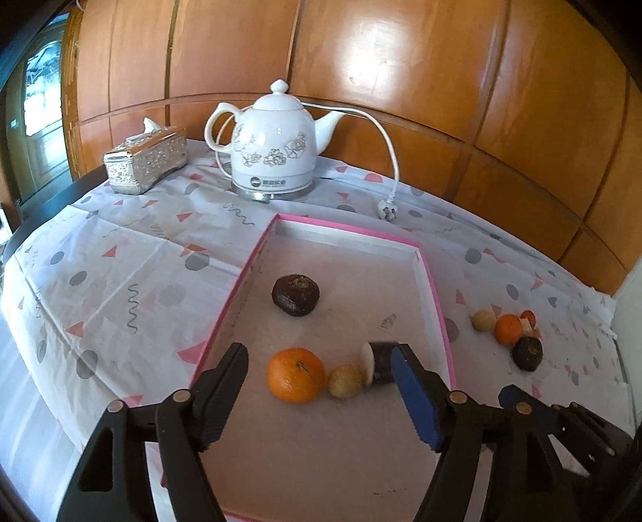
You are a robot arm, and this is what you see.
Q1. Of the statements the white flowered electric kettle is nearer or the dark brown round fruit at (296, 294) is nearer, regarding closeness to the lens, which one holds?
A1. the dark brown round fruit is nearer

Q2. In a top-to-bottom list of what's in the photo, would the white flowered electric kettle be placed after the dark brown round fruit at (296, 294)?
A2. no

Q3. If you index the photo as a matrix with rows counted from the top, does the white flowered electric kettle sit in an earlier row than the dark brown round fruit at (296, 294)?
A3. yes

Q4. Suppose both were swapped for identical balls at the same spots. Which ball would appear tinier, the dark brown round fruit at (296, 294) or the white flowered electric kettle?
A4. the white flowered electric kettle

